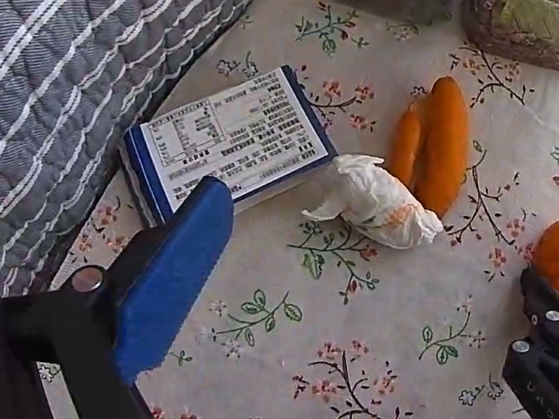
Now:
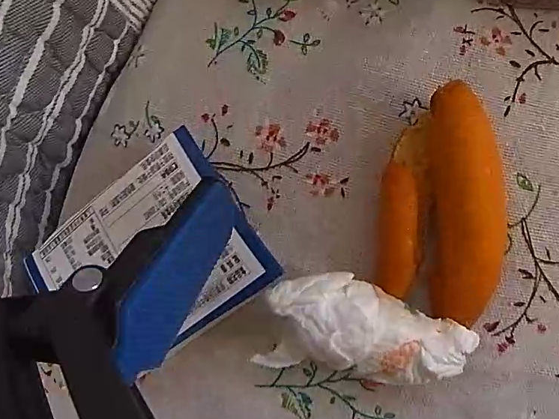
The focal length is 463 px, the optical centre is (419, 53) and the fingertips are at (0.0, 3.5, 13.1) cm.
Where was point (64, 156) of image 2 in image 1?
[175, 71]
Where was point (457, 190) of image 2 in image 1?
[443, 135]
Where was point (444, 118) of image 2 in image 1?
[442, 92]
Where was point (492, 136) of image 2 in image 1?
[465, 113]
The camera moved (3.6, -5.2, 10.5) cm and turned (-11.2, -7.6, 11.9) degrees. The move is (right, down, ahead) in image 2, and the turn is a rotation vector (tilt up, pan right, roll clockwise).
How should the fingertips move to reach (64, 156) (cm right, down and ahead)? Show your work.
In image 1: (175, 71)
Lens distortion: too large to triangulate
Depth by eye ~ 13.6 cm
Right of the camera ~ -13.6 cm
Down from the camera ~ 3.9 cm
From the fingertips = (right, down, depth) - fingertips = (-13.6, 3.9, 13.6) - (0.0, 3.5, 13.1) = (-13.6, 0.4, 0.5) cm
Would the fingertips close on that exact spot? no
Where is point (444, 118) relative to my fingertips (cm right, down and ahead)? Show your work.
In image 1: (442, 92)
Lens distortion: small
Corrected for the turn = (442, 92) rotated by (11.2, 7.6, -11.9) degrees = (503, -11)
Parallax in y = -11 - 118 = -129 px
Pixels from centre = -11 - 53 = -64 px
Depth = (focal length * move down - pixels from centre * move ahead) / parallax = (463 * (-5.2) - (-64) * 10.5) / (-129) = (-2407.6 - (-672)) / (-129) = -1735.6 / (-129) = 13.5 cm
Right of the camera = (x - centre x) * depth / focal length = (444 - 419) * 13.5 / 463 = 0.7 cm
Down from the camera = (y - centre y) * depth / focal length = (118 - 53) * 13.5 / 463 = 1.9 cm
From the fingertips = (right, down, depth) - fingertips = (0.7, 1.9, 13.5) - (0.0, 3.5, 13.1) = (0.7, -1.6, 0.4) cm
Would the fingertips close on that exact spot? maybe
